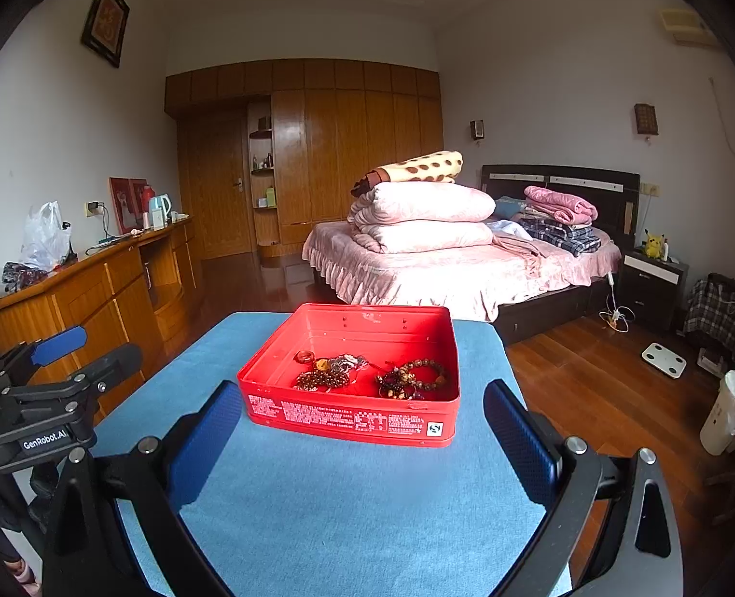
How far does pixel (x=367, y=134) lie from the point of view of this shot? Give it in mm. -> 3332 mm.
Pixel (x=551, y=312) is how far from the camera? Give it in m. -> 1.408 m.
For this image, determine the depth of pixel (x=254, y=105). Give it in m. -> 2.955 m.
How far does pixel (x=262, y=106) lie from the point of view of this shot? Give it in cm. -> 298.1 cm.
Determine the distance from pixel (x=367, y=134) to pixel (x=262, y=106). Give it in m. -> 1.401 m.
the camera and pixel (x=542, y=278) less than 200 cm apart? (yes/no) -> Yes.
